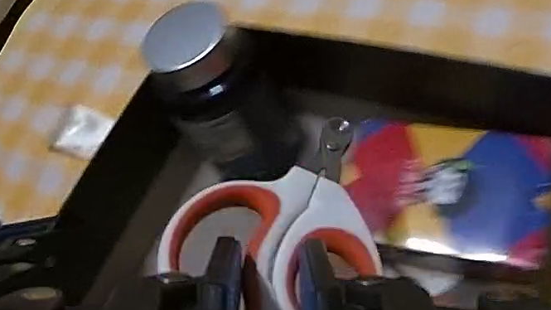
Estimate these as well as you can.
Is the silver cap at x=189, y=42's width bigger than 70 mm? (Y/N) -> N.
